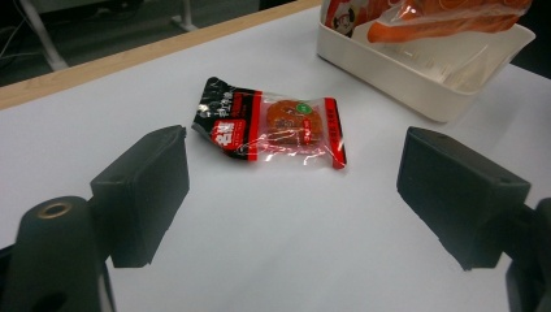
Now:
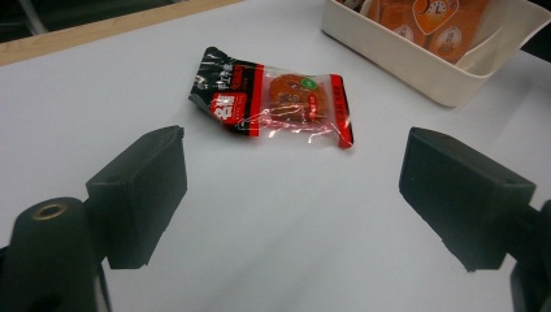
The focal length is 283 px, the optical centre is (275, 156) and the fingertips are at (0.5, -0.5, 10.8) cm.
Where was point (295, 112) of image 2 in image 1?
[290, 136]
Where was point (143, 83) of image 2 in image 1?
[150, 114]
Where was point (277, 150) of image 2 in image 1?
[274, 173]
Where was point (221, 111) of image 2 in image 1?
[221, 137]
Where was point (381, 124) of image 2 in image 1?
[374, 143]
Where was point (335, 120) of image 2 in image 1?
[329, 142]
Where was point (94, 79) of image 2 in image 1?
[106, 111]
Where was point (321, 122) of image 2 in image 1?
[315, 145]
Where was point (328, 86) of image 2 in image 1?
[322, 109]
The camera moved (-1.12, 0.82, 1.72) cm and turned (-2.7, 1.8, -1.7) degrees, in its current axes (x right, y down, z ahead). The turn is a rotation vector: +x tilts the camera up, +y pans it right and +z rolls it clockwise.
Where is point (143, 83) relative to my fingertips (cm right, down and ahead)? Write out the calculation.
In image 1: (150, 114)
Lens distortion: small, but the shift is too small to rely on once the turn is undone
Depth ≈ 28.3 cm
Right of the camera = (x - centre x) · depth / focal length = (143 - 275) · 28.3 / 283 = -13.2 cm
Down from the camera = (y - centre y) · depth / focal length = (83 - 156) · 28.3 / 283 = -7.3 cm
From the fingertips = (right, down, depth) - fingertips = (-13.2, -7.3, 28.3) - (0.5, -0.5, 10.8) = (-13.7, -6.8, 17.5) cm
Between the fingers? no
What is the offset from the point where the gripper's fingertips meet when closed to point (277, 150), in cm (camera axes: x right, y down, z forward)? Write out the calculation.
In image 1: (274, 173)
Lens distortion: small
Without the rotation = (274, 173) rotated by (2.7, -1.8, 1.7) degrees = (265, 159)
Shift in x = 265 - 277 = -12 px
Pixels from centre = 265 - 275 = -10 px
Depth = (focal length · move right - pixels from centre · move ahead) / shift = (283 · (-1.12) - (-10) · 1.72) / (-12) = (-316.96 - (-17.2)) / (-12) = -299.76 / (-12) = 25.0 cm
Right of the camera = (x - centre x) · depth / focal length = (277 - 275) · 25.0 / 283 = 0.2 cm
Down from the camera = (y - centre y) · depth / focal length = (150 - 156) · 25.0 / 283 = -0.5 cm
From the fingertips = (right, down, depth) - fingertips = (0.2, -0.5, 25.0) - (0.5, -0.5, 10.8) = (-0.3, 0.0, 14.2) cm
Between the fingers? no
